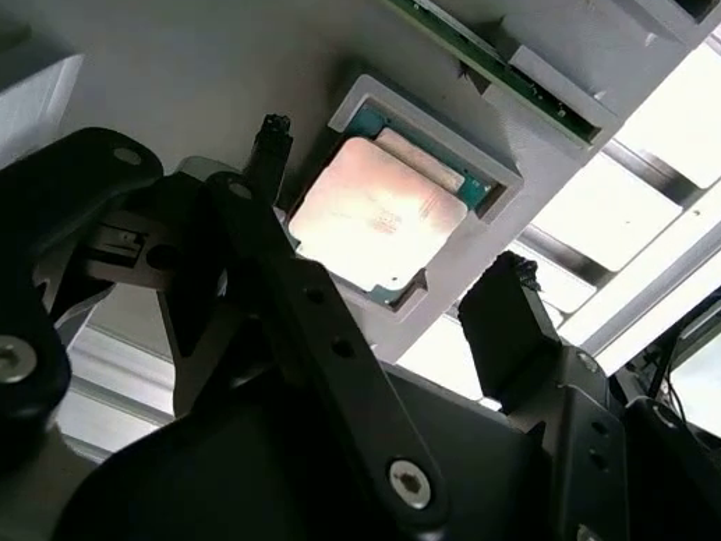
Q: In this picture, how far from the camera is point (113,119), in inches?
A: about 6.4 in
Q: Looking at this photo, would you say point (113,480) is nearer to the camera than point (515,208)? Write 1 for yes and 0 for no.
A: 1
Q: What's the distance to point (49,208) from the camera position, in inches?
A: about 3.2 in
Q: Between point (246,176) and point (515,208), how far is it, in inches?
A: about 3.6 in
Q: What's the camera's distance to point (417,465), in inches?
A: about 2.6 in
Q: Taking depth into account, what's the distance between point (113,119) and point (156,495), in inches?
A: about 5.4 in
